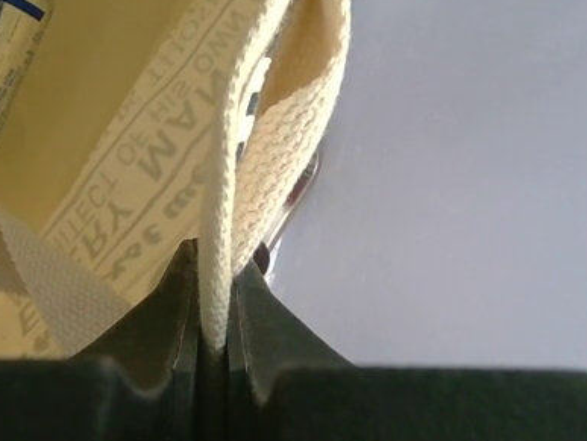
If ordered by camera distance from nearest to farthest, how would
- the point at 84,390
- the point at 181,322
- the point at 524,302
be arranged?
1. the point at 84,390
2. the point at 181,322
3. the point at 524,302

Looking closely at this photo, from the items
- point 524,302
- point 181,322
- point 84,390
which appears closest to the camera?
point 84,390

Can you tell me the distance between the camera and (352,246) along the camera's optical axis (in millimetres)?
714

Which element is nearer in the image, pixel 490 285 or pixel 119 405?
pixel 119 405

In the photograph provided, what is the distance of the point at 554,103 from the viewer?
1.973 ft

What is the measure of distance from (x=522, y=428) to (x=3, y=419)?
0.092ft

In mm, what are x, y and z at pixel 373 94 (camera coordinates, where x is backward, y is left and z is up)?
(-687, -90, 144)

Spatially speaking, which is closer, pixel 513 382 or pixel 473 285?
pixel 513 382

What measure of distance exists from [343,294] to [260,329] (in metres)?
0.64

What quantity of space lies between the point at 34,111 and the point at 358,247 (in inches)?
19.14

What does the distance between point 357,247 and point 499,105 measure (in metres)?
0.22

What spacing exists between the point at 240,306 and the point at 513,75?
1.928 ft

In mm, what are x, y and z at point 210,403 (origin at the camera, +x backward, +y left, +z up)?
(-83, 12, -25)

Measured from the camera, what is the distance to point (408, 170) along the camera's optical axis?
0.68 metres

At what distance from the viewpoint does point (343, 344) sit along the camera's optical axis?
0.73 m

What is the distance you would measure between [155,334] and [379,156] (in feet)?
2.03

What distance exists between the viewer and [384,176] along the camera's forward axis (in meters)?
0.69

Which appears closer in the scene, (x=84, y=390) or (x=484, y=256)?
(x=84, y=390)

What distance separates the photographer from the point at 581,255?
1.970 feet

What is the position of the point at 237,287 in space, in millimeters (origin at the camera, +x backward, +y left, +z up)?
(-110, 10, -12)

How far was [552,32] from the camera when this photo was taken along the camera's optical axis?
1.959 feet

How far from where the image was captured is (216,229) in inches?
3.75

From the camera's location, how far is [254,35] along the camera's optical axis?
9.2cm
